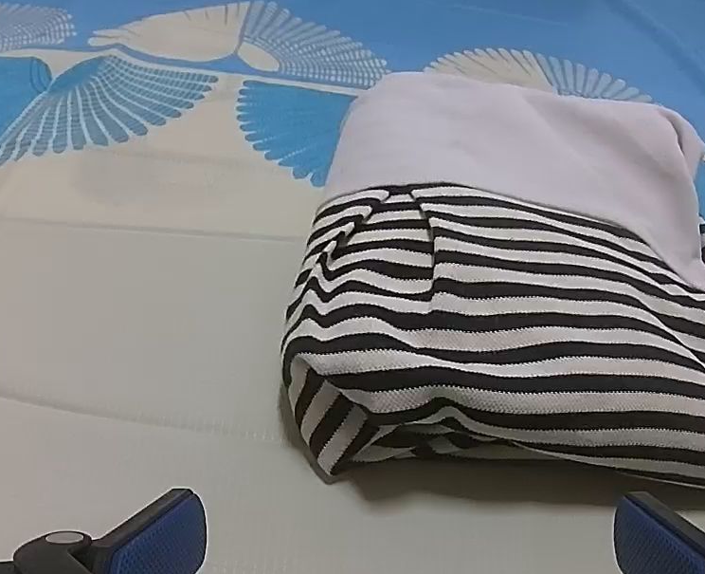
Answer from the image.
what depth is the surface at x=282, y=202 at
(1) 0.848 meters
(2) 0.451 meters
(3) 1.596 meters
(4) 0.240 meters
(2)
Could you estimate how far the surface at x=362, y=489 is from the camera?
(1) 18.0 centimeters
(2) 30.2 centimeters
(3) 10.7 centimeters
(2)
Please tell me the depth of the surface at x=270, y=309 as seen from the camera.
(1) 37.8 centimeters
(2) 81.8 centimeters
(1)
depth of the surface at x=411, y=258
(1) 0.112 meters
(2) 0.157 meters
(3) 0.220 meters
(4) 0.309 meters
(4)
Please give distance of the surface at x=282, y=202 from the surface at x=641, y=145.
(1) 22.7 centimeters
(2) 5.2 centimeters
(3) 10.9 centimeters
(1)
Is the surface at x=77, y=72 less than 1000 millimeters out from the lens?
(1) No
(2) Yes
(2)
